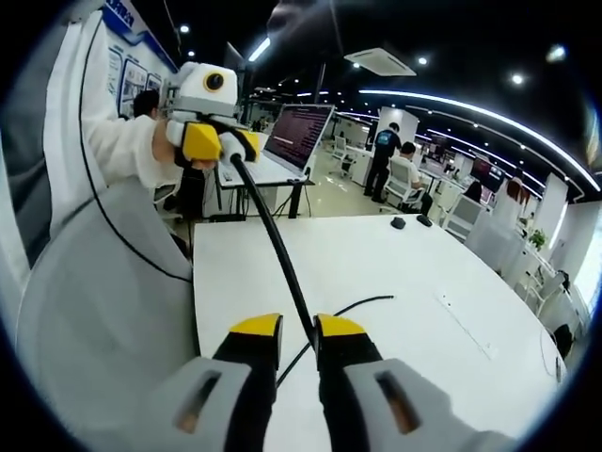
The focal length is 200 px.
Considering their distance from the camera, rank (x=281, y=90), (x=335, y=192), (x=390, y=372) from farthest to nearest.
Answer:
(x=281, y=90)
(x=335, y=192)
(x=390, y=372)

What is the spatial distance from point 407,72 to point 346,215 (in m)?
2.648

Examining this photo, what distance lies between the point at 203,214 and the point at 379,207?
8.884 feet

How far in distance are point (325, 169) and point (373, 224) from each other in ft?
13.686

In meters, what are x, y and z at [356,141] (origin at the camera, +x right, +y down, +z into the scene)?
(1.614, -2.539, 5.340)

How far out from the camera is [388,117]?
4.764 metres

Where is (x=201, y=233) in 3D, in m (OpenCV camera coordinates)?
(-0.280, 0.015, 0.509)

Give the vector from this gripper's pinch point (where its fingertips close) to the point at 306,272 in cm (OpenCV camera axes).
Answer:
(0.7, 4.5, 33.9)

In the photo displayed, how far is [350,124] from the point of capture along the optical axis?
5215mm

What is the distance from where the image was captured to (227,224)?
0.574 m

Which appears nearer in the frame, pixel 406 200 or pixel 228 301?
pixel 228 301

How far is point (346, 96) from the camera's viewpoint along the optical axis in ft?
15.391

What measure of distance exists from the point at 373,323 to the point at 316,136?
0.521 meters

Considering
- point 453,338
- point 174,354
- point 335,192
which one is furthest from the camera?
point 335,192

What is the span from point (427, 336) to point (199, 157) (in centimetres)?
50.8

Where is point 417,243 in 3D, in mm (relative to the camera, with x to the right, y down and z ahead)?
(472, 65, 711)

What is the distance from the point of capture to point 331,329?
0.299 feet

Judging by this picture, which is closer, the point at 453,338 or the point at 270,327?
the point at 270,327

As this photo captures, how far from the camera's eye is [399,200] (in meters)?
2.916

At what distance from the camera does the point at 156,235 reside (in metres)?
0.289

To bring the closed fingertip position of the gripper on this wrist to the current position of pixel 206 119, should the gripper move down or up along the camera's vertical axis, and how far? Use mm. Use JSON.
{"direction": "up", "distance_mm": 193}

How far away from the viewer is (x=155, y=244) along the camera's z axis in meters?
0.279

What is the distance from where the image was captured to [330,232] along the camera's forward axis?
65.6 cm

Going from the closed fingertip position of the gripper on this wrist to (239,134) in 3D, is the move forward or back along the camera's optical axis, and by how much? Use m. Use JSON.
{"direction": "forward", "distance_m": 0.029}

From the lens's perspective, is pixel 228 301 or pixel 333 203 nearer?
pixel 228 301

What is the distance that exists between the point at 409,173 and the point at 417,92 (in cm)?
279.6

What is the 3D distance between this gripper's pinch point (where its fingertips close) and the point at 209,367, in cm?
8.2
